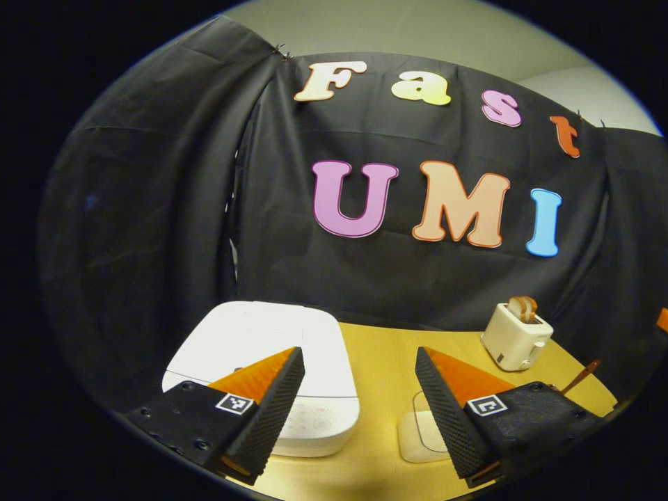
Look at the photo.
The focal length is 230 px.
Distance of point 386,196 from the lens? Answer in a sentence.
It's about 675 mm away.
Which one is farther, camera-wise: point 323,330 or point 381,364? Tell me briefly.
Point 381,364, I'd say.
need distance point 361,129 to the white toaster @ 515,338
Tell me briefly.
approx 842 mm
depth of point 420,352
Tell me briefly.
Roughly 130 mm from the viewpoint.
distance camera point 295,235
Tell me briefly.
Roughly 753 mm.
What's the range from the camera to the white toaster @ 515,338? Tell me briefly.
About 353 mm.
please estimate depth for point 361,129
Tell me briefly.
About 653 mm.
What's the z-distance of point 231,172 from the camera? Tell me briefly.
Roughly 676 mm.
